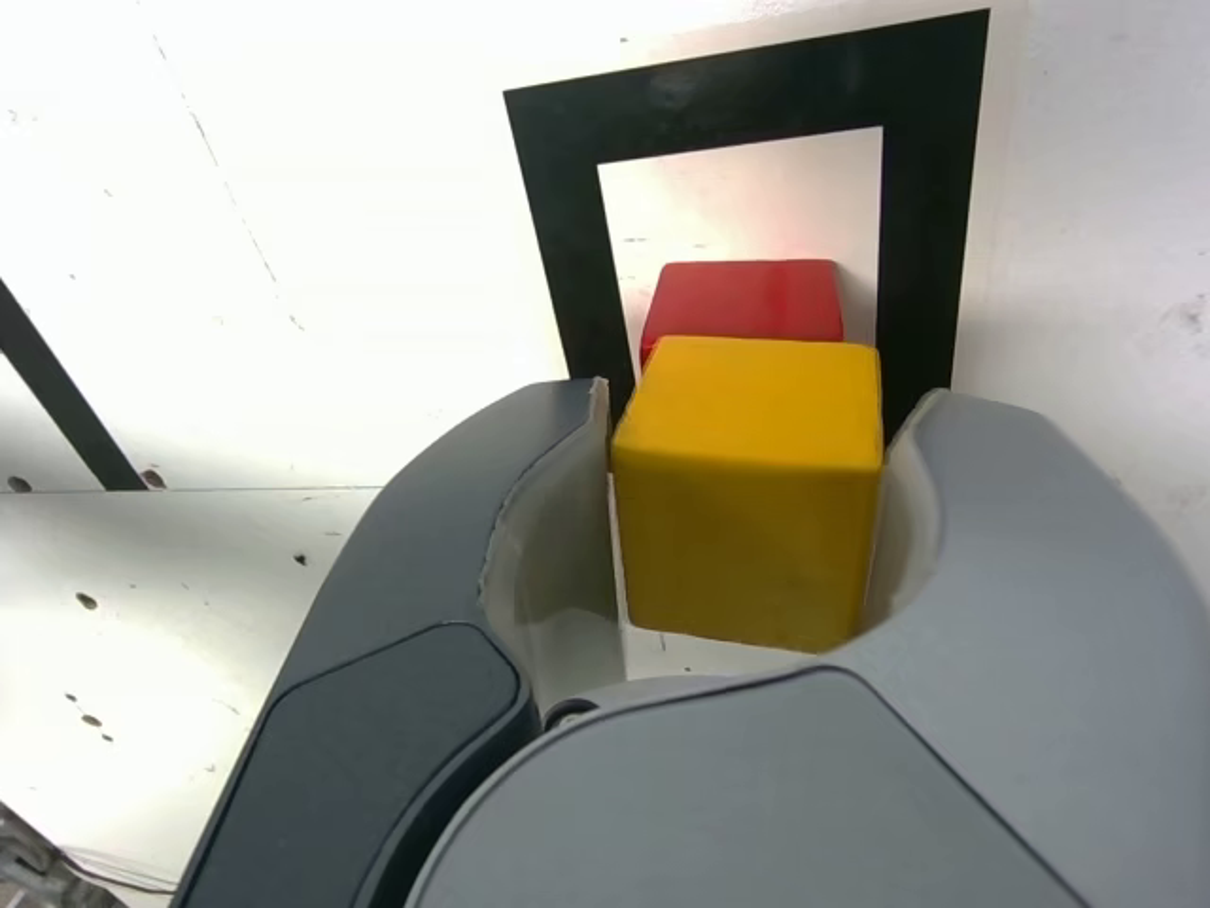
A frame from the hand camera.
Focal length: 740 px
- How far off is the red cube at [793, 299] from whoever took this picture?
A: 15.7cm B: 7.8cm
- A: 15.7cm
